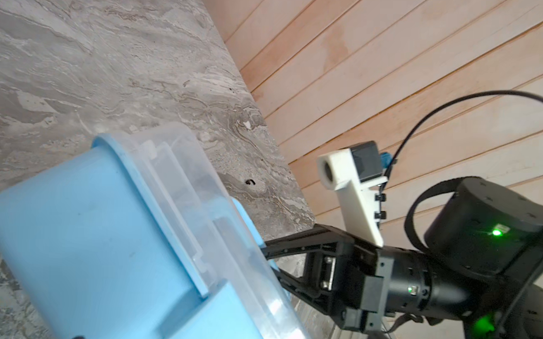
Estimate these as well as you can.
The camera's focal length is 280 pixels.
Between pixel column 304, row 133 and pixel column 210, row 46, what's the distance? (in millimetres) Digits only. 272
How far into the scene is pixel column 304, row 133, counting from the camera? (in millimetres) Digits only. 669
Say which is more distant from the camera: pixel column 150, row 197 or pixel column 95, row 223. pixel column 150, row 197
Is the distance from the camera to pixel column 143, row 240 smaller than the distance from the camera to pixel column 465, row 271? yes
how far between pixel column 143, row 240 and pixel column 95, row 223
(in millimetres) Digits only. 25
Now find how far pixel column 465, row 271 is from pixel column 303, row 154. (in millimetres) Digits only. 447
